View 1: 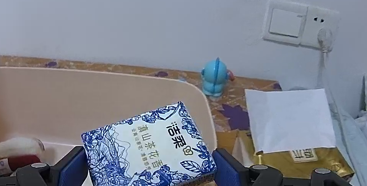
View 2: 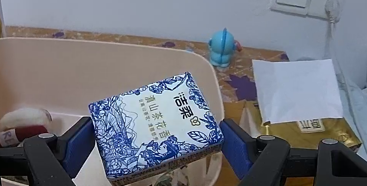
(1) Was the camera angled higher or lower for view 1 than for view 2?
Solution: higher
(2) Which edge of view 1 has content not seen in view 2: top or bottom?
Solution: top
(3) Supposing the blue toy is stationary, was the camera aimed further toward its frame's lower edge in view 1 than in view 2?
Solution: no
